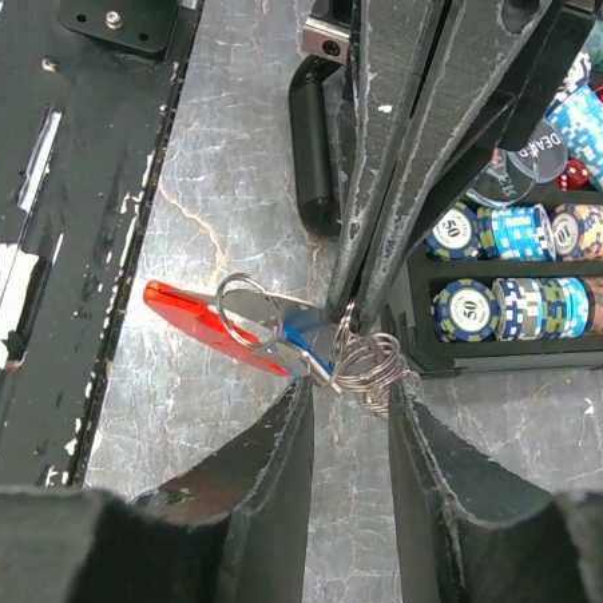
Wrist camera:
the red flat strip located at <207, 326> offset left or right: left by 2 inches
